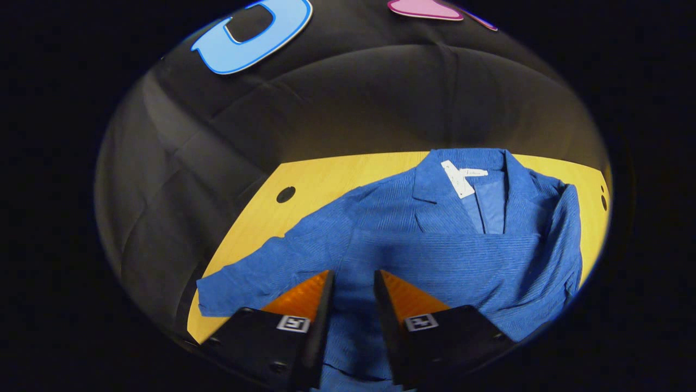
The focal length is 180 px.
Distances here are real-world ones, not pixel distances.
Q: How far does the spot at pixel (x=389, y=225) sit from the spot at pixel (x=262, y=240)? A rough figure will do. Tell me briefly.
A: Looks like 25 cm.
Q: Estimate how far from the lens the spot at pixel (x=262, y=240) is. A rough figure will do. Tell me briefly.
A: About 31 cm from the camera.
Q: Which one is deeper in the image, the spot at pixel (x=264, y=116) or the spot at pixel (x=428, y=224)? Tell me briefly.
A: The more distant is the spot at pixel (x=264, y=116).
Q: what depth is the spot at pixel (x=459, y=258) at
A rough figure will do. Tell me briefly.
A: The spot at pixel (x=459, y=258) sits about 16 cm away.
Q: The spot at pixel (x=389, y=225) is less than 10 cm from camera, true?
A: no
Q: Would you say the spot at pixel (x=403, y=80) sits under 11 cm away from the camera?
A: no
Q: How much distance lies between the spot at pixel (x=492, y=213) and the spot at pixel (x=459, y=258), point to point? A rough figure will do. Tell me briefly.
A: 10 cm
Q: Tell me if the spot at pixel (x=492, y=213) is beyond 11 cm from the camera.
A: yes
